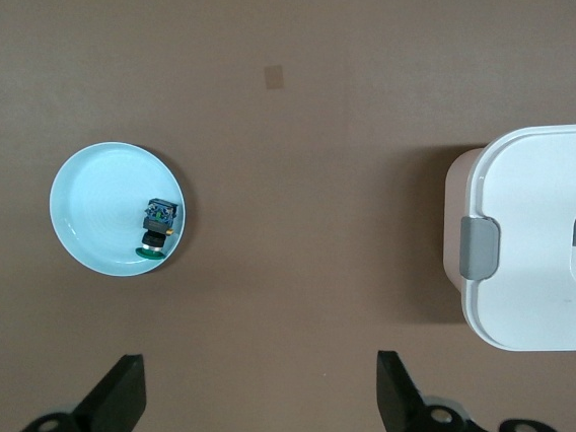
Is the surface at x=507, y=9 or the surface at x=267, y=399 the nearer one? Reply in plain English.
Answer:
The surface at x=507, y=9 is in front.
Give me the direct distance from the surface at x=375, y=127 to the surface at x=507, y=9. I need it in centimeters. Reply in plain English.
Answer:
Somewhere around 22.2 centimetres.
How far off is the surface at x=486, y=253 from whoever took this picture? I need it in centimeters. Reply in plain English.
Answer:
Estimated at 39.3 centimetres.
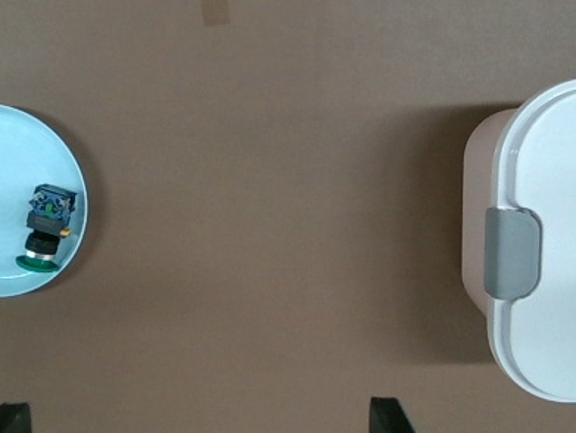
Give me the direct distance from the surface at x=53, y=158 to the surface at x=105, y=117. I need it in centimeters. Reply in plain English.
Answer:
Somewhere around 6.3 centimetres.
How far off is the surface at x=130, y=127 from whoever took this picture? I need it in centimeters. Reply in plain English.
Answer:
Estimated at 52.8 centimetres.
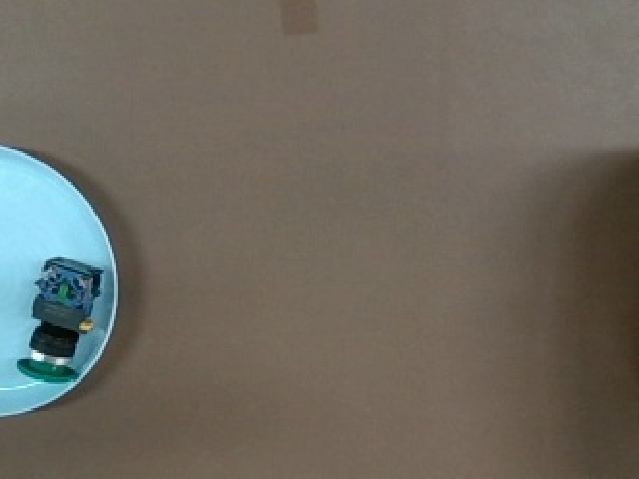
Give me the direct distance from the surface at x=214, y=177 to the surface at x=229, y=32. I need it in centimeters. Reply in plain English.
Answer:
Somewhere around 9.5 centimetres.
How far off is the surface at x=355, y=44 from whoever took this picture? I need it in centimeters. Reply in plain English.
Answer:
Estimated at 53.0 centimetres.
